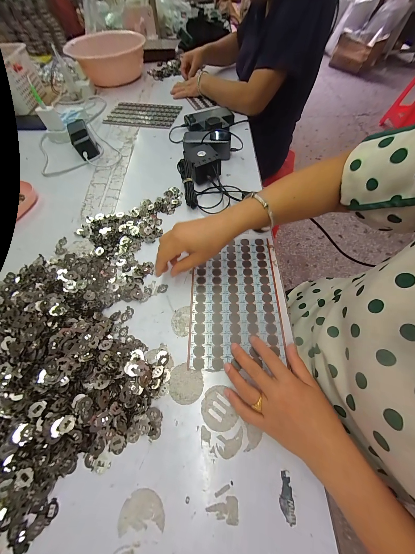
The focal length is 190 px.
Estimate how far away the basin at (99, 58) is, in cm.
85.0
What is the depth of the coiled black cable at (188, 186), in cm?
44.2
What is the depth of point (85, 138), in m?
0.538
